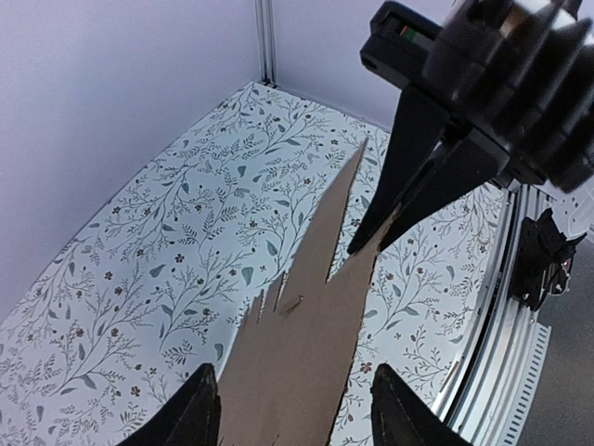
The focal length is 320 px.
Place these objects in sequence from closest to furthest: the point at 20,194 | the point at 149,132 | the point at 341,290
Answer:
1. the point at 341,290
2. the point at 20,194
3. the point at 149,132

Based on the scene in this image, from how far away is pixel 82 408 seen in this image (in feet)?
1.196

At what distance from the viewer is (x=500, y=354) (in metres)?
0.412

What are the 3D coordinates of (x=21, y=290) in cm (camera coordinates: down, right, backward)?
(14.4, -54.3, -45.7)

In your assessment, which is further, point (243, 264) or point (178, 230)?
point (178, 230)

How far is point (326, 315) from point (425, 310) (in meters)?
0.394

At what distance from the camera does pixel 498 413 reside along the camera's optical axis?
0.358m

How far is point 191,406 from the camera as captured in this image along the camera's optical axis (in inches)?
2.62

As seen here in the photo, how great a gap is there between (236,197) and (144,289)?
0.784 ft

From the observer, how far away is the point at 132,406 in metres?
0.377

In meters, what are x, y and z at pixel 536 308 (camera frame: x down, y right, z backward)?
(0.163, 0.440, -0.442)

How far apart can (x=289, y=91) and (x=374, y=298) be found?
24.85 inches

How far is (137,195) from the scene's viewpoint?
0.597 metres

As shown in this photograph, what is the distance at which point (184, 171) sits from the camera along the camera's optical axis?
2.067 feet

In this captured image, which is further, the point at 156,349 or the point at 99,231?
the point at 99,231

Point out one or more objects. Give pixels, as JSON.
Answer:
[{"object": "card", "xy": [297, 353]}]

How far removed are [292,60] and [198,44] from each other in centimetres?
28.0

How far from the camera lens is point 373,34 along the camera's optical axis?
109 mm
